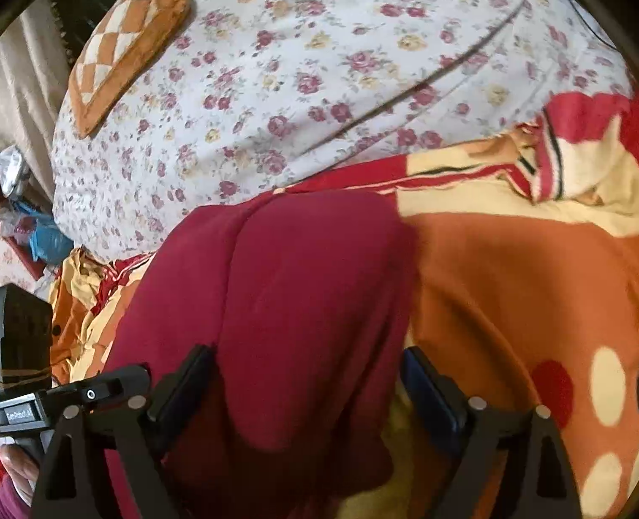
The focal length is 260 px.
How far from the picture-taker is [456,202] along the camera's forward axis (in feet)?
0.568

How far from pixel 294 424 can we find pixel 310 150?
25.5cm

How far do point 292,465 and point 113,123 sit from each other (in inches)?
22.75

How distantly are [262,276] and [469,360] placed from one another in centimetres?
10.2

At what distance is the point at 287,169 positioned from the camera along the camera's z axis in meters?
0.282

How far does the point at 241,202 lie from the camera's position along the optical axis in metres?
0.326

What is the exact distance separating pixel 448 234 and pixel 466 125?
0.474 feet

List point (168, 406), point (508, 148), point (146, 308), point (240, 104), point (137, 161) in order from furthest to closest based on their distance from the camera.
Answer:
point (137, 161), point (240, 104), point (508, 148), point (146, 308), point (168, 406)

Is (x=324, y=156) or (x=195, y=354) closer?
(x=195, y=354)

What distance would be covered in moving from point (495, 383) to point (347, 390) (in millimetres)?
65

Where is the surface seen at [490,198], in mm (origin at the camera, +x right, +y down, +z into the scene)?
(128, -48, 159)

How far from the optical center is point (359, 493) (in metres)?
0.073

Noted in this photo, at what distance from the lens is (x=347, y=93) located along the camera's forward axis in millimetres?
214

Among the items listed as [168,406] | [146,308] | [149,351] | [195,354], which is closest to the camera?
[168,406]

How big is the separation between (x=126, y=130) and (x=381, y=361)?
1.726 ft

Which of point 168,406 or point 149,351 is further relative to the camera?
point 149,351

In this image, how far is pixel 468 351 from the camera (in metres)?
0.096

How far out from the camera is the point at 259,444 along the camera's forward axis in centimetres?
7.6

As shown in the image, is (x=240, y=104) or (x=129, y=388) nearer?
(x=129, y=388)

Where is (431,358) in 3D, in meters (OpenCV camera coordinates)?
(0.051, 0.044, 0.103)

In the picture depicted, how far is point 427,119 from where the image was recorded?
8.38 inches

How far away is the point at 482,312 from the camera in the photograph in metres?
0.106

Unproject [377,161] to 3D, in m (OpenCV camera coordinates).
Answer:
(0.060, -0.100, 0.246)
